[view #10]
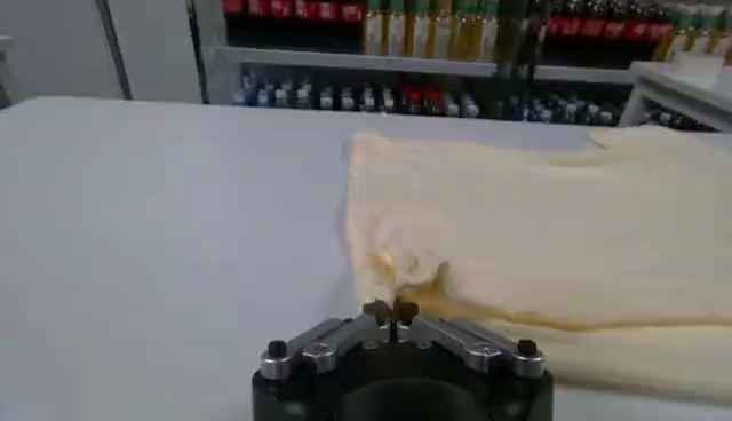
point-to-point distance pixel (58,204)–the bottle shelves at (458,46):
1163 mm.
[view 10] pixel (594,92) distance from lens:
1401 mm.
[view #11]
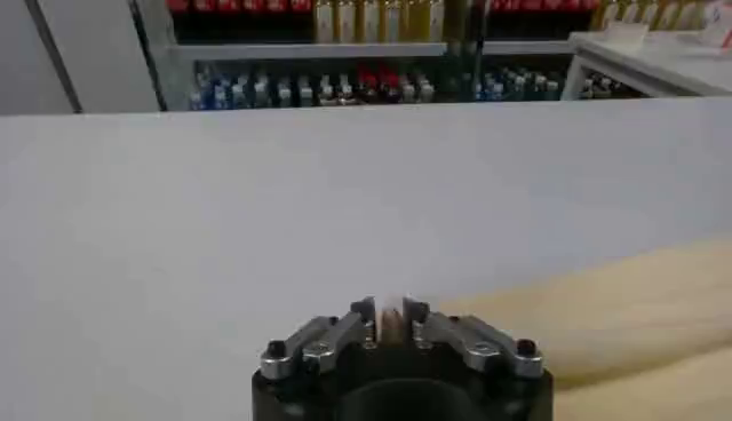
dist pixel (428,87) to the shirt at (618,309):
1203 mm.
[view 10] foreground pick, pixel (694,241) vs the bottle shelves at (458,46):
Pixel (694,241).
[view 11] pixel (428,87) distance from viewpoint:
1342 mm.
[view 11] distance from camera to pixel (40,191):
364 mm.
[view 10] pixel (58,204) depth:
303 mm.
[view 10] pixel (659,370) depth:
202 mm.
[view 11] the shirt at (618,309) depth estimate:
258 mm.
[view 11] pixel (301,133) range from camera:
483 mm.
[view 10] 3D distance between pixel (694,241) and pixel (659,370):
172 mm.
